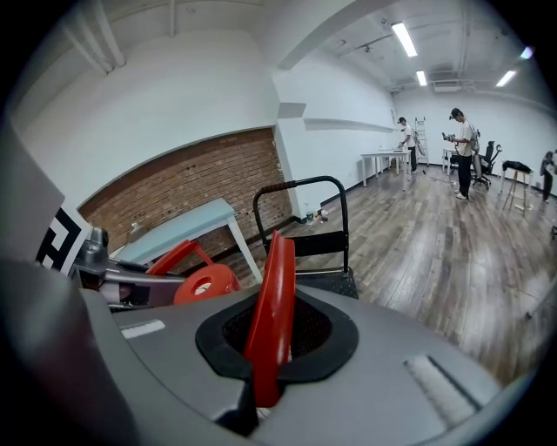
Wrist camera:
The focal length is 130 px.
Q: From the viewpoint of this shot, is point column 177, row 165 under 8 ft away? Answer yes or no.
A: Yes
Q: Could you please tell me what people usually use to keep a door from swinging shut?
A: A doorstop
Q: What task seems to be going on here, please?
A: No clear task can be made out, as the gripper doesn't seem to be handling anything while people stand in the background.
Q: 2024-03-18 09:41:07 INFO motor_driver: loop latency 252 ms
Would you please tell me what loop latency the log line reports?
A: The log line reports a loop latency of 252 ms.
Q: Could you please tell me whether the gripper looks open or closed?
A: The red jaw pieces look spread apart, so the gripper appears to be open.
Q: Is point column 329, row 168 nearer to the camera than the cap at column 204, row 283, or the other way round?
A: The cap at column 204, row 283
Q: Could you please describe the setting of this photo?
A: It is a large, bright indoor room with white walls, a section of exposed brick and a wood-look floor.
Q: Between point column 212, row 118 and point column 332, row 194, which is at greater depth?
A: Point column 332, row 194
